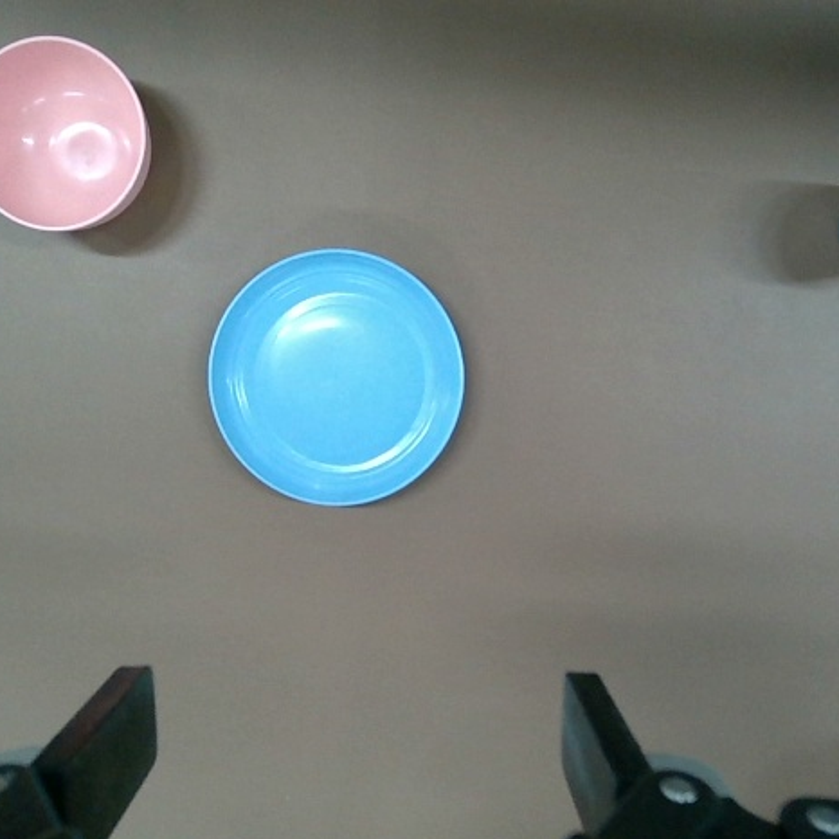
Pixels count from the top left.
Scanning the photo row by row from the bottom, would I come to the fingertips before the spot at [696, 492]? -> Yes
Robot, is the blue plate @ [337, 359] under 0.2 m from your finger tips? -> No
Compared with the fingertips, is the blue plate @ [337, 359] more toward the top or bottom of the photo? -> Top
